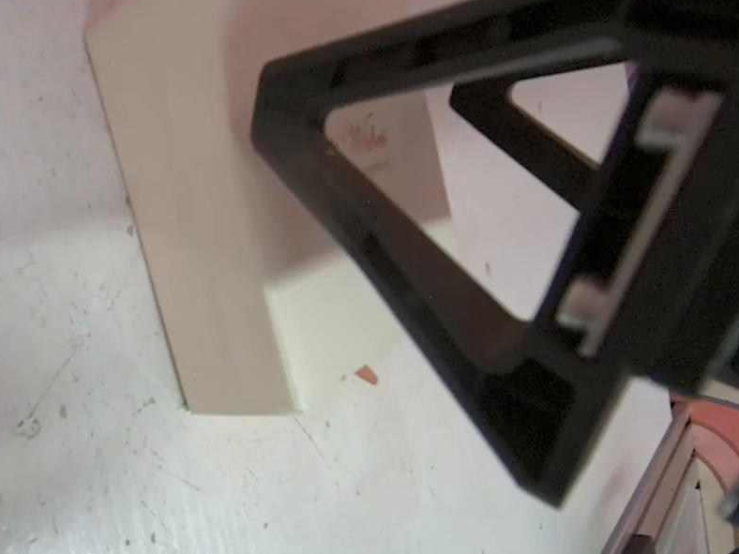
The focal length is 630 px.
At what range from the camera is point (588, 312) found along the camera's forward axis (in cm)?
10.2

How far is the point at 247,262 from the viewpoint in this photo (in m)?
0.14

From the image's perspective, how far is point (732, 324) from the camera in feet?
0.30

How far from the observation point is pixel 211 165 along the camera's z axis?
13.6cm

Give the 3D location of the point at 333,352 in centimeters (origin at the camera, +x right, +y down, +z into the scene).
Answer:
(-0.9, 1.7, 15.3)

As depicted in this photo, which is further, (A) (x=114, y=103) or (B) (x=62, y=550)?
(A) (x=114, y=103)

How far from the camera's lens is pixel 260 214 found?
0.449ft

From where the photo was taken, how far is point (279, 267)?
140 mm

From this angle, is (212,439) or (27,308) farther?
(212,439)

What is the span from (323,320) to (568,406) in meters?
0.06

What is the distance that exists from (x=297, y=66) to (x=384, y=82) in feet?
0.06

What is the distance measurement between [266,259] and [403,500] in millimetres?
136

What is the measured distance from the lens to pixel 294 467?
0.619ft

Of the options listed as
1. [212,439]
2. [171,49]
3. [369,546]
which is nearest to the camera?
[171,49]

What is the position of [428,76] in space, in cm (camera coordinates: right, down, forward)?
(0.8, -3.1, 11.6)

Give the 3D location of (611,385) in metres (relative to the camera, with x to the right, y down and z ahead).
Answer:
(0.030, 0.014, 0.096)

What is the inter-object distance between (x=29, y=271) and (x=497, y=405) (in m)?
0.09

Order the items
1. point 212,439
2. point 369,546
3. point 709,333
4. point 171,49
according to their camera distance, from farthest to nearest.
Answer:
point 369,546 > point 212,439 > point 171,49 > point 709,333

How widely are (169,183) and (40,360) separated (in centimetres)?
4.8

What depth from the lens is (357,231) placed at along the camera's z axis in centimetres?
12.3

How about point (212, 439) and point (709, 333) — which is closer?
point (709, 333)

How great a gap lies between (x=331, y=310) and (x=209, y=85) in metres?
0.06

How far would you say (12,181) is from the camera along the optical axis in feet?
0.39
